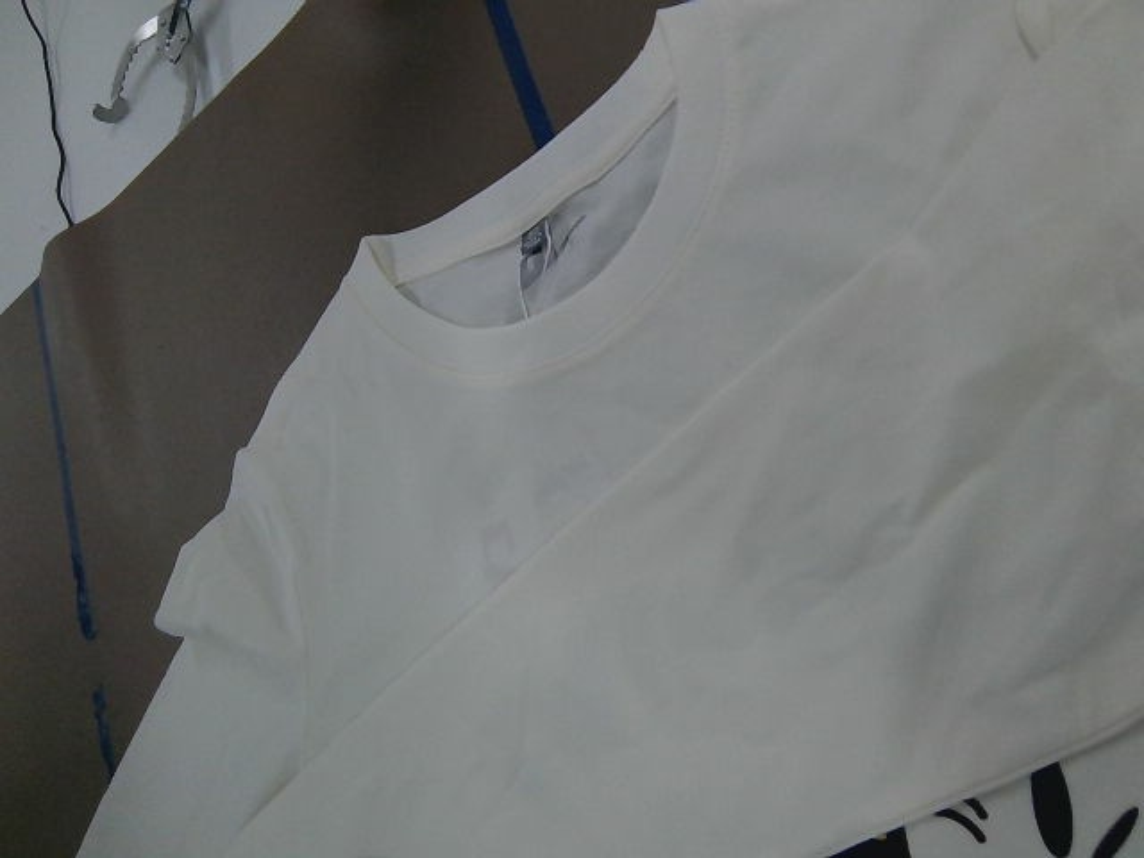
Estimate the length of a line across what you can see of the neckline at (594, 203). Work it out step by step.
True size ≈ 17.4 cm
Edge pixels: (406, 348), (727, 102)
Apparent size = √((727 - 406)² + (348 - 102)²) = 404 px
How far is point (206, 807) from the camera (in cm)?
43.0
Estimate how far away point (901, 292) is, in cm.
26.8
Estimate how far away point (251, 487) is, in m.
0.427
